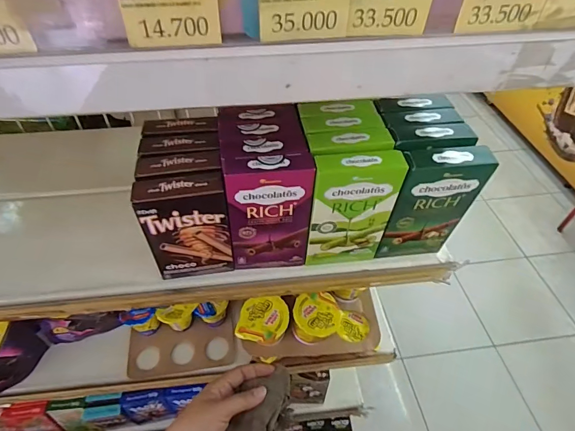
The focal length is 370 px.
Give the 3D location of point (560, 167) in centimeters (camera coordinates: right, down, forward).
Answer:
(147.0, -25.9, 209.3)

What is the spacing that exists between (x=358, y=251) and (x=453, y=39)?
0.891ft

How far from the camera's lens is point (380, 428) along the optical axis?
1.323 m

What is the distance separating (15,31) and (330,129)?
0.888 ft

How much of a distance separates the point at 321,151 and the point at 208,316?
1.362ft

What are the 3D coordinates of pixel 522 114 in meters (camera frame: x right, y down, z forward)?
(1.398, -0.604, 2.287)

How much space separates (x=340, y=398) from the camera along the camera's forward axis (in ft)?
3.128

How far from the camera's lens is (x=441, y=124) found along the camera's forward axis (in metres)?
0.395

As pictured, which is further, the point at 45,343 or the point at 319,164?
the point at 45,343

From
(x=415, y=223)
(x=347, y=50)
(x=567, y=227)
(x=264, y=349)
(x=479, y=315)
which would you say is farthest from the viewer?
(x=567, y=227)

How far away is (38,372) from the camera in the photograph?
2.100 feet

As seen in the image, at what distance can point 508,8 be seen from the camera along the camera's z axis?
0.229m

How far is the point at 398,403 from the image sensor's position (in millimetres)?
1350

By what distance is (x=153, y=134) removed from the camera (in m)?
0.408

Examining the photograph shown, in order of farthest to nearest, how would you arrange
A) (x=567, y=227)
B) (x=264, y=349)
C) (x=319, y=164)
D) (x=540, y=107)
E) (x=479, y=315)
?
1. (x=540, y=107)
2. (x=567, y=227)
3. (x=479, y=315)
4. (x=264, y=349)
5. (x=319, y=164)

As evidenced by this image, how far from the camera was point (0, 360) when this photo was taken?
574 millimetres

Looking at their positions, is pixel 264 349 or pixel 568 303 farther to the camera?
pixel 568 303

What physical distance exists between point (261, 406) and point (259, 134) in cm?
32.6

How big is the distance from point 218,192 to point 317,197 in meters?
0.097

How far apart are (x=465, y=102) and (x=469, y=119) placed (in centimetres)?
14.2

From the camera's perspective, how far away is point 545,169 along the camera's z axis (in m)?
2.190

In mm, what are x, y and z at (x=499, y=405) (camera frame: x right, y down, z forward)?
(777, 701, 1440)

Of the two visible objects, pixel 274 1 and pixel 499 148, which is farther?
pixel 499 148
